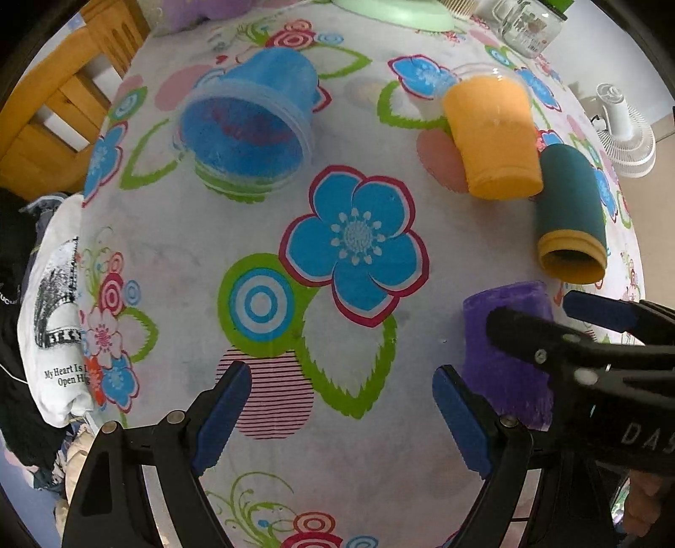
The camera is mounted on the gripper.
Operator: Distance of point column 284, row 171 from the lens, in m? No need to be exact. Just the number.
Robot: 0.15
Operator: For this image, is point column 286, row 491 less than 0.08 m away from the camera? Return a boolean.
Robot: False
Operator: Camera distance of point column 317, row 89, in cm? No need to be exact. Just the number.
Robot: 15
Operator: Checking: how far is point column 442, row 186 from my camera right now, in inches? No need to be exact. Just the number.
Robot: 6
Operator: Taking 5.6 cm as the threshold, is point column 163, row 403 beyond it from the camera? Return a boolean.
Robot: True
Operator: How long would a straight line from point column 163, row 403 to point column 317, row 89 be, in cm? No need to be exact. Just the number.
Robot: 25
